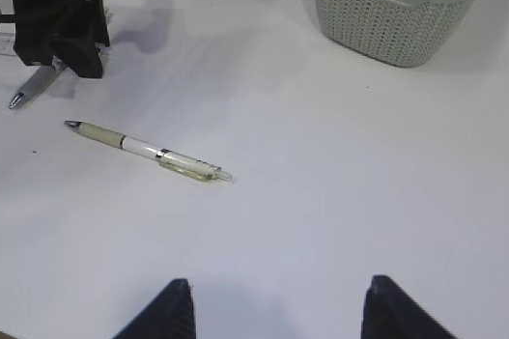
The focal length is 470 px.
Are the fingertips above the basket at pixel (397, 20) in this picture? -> No.
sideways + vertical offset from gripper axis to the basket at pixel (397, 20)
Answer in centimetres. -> The gripper should go 11.5 centimetres to the right and 3.5 centimetres up.
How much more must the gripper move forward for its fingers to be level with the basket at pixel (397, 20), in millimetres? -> 352 millimetres more.
